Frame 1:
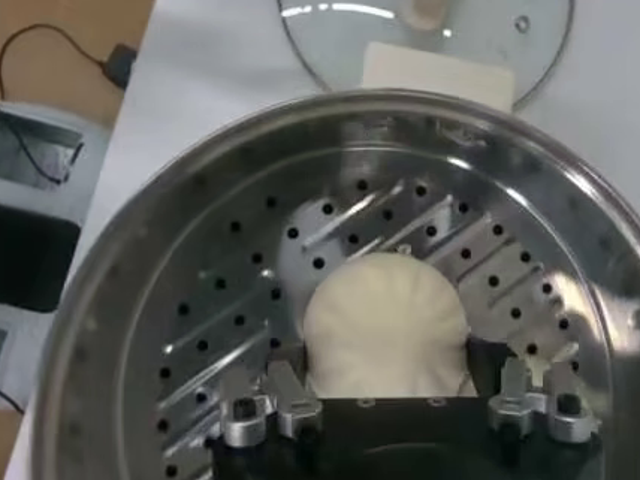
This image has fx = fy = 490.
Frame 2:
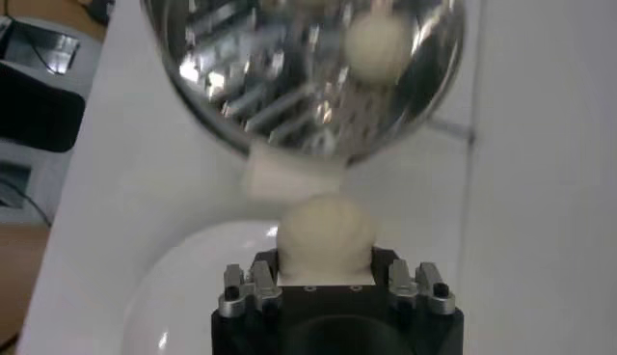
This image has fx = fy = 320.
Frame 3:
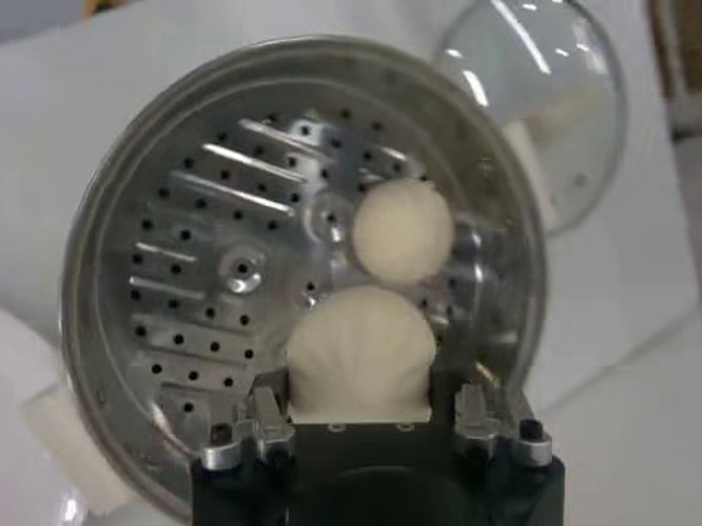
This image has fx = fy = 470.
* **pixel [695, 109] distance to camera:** 117 cm
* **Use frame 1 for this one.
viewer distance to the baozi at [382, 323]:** 22 cm
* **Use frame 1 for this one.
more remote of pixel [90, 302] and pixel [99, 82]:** Pixel [99, 82]
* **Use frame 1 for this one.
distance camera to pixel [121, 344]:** 27 cm
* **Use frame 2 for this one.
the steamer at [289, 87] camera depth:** 34 cm
